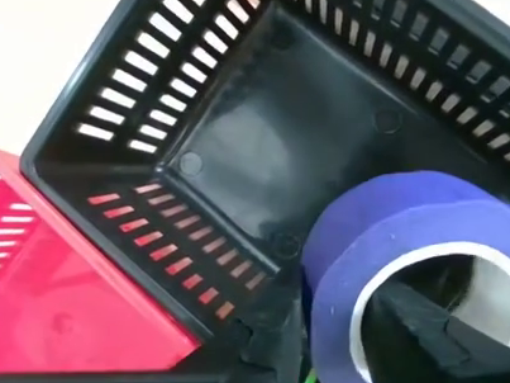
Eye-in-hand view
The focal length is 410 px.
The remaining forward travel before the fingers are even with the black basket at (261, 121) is 6.9 cm.
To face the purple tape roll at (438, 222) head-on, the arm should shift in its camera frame up.
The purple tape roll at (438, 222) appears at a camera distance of 8.0 cm.
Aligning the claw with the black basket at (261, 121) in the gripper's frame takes 2.3 cm to the left and 3.1 cm up.
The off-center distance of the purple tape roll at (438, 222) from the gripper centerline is 1.8 cm to the right.
